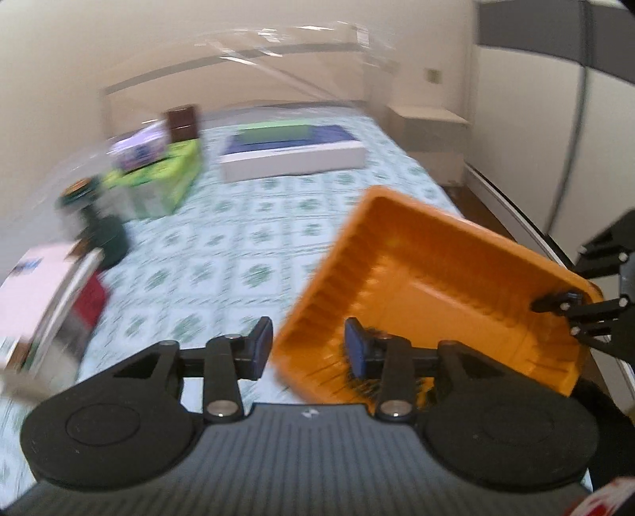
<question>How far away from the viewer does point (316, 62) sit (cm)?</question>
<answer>132.2 cm.</answer>
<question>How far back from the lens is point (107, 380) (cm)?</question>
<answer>6.1 cm.</answer>
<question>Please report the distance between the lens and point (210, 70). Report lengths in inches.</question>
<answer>51.3 in.</answer>
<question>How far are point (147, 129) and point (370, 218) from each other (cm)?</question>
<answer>60.9 cm.</answer>
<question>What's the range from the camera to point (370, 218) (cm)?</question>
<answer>30.6 cm.</answer>
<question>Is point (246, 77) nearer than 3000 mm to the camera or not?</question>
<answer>Yep.</answer>
